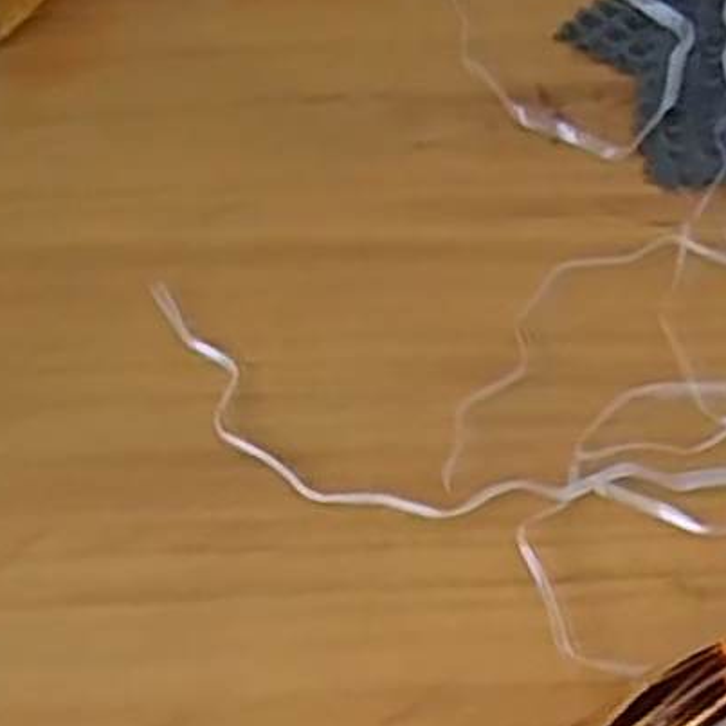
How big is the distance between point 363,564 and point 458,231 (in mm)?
142

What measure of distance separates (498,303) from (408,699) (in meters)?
0.15

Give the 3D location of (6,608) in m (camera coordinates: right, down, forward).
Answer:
(-0.104, 0.071, 0.390)

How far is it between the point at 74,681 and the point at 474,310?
0.18 m

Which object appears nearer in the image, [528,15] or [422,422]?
[422,422]

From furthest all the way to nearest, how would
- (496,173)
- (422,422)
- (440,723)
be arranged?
1. (496,173)
2. (422,422)
3. (440,723)

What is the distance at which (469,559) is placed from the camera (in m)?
0.40

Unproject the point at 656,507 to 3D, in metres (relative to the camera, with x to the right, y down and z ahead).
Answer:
(0.092, 0.045, 0.409)

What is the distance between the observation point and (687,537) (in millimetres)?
405

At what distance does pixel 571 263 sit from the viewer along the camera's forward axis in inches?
18.51

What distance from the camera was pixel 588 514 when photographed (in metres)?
0.41

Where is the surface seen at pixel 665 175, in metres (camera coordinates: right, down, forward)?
(0.115, -0.071, 0.498)

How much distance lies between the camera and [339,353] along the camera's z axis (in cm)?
44.7

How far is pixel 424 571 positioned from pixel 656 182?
189 mm

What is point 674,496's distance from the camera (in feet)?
1.35

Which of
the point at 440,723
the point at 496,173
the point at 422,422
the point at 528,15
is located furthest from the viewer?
the point at 528,15

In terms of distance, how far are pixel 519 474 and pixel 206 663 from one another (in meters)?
0.11

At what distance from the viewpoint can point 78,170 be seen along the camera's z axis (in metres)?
0.49

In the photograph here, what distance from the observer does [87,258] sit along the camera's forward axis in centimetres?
47.0

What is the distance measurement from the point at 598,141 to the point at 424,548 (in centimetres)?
19.3

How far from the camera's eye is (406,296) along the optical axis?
46.3 centimetres

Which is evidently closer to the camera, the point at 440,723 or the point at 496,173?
the point at 440,723

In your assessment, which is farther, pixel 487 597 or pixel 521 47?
pixel 521 47
